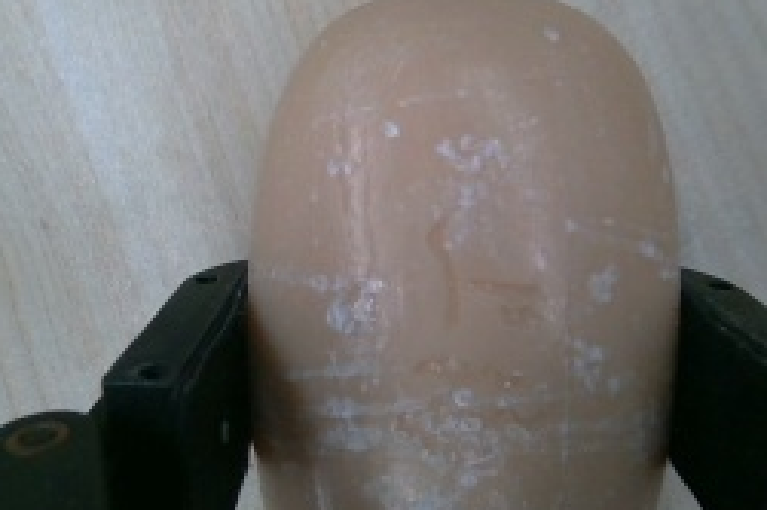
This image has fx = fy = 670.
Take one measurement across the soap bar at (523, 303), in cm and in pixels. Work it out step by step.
True size ≈ 5.0 cm
Edges: (252, 303), (676, 303)
Size in pixels = 676 − 252 = 424 px
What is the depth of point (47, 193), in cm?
11.4
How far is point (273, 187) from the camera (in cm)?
7.7
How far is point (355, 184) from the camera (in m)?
0.072
